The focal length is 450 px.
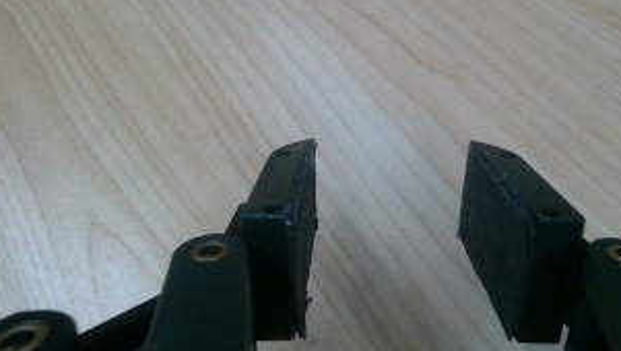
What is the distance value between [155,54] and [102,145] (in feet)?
0.140

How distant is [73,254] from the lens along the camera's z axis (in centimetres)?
14.1

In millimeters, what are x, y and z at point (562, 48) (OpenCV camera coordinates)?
(104, -52, 175)

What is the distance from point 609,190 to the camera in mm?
145

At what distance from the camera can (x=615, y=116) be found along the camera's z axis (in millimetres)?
159

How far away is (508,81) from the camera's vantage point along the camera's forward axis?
168 mm

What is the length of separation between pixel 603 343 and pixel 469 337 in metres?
0.068

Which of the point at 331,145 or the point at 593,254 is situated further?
the point at 331,145

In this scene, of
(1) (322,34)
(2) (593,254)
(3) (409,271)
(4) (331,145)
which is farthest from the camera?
(1) (322,34)

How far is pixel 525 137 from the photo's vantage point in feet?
0.511

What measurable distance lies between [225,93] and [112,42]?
0.175ft

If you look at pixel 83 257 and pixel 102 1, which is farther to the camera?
pixel 102 1

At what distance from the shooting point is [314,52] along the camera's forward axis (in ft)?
0.578

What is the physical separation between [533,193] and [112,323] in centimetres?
7.1

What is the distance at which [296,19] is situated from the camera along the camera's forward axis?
185mm

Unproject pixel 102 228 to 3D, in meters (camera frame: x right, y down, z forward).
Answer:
(-0.064, 0.016, 0.145)

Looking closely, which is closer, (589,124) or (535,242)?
(535,242)

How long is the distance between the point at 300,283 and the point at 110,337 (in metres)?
0.030

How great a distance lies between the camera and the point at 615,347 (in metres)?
0.054

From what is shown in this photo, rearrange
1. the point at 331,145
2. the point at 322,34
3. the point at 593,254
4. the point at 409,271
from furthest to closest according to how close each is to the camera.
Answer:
the point at 322,34 > the point at 331,145 > the point at 409,271 > the point at 593,254

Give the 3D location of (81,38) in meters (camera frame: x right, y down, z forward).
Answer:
(-0.090, -0.054, 0.182)

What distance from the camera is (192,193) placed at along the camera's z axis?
149 millimetres

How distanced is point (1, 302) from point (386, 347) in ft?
0.360
